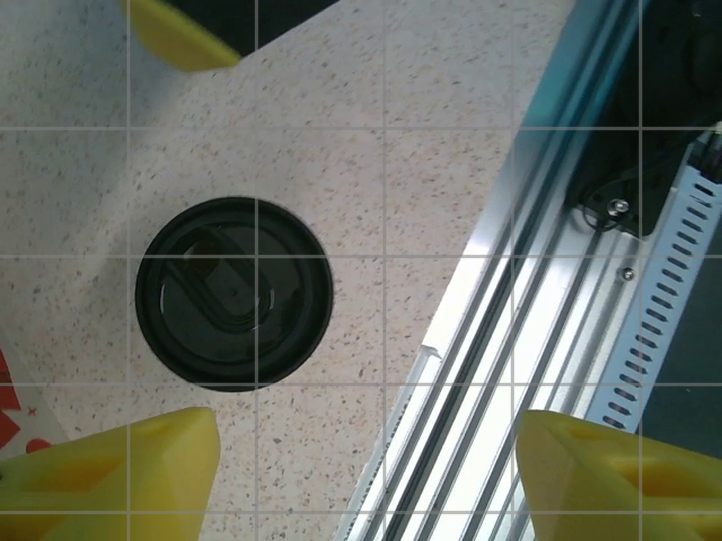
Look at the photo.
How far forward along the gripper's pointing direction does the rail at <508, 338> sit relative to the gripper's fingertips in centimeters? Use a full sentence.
Along the gripper's pointing direction, the rail at <508, 338> lies ahead of the fingertips by 19.6 centimeters.
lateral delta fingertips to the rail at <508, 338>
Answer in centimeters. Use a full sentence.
Compared with the fingertips, the rail at <508, 338> sits off to the side by 10.2 centimeters to the right.
